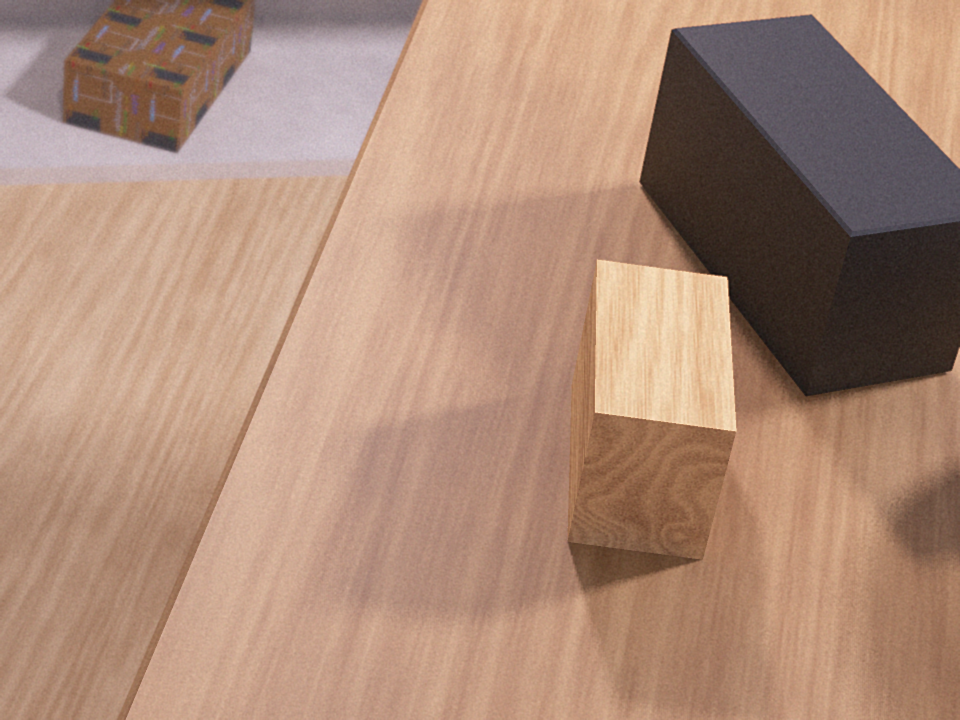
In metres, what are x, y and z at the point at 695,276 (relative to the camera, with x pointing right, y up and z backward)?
(0.046, 0.018, -0.496)

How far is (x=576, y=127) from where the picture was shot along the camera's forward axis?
60.1 centimetres

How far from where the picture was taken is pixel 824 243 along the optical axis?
507 millimetres

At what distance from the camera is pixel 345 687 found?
17.18 inches

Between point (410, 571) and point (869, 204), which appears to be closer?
point (410, 571)

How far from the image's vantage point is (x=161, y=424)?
1.61 metres

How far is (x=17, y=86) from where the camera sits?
188.4 centimetres

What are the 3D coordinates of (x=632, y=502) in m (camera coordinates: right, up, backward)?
(0.031, -0.029, -0.469)

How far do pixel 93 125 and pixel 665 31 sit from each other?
1252mm

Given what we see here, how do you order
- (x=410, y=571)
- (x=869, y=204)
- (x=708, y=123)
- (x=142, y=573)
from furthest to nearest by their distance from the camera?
(x=142, y=573)
(x=708, y=123)
(x=869, y=204)
(x=410, y=571)

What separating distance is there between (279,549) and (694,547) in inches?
3.31

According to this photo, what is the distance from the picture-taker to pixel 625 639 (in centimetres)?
45.6

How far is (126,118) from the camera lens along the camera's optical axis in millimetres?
1831

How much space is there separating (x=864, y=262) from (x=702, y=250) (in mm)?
62

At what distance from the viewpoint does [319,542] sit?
18.36 inches

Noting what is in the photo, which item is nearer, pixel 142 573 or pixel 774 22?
pixel 774 22

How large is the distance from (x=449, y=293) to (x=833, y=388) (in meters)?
0.09

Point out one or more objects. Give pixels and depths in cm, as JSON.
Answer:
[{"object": "box", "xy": [809, 201], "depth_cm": 51.0}]
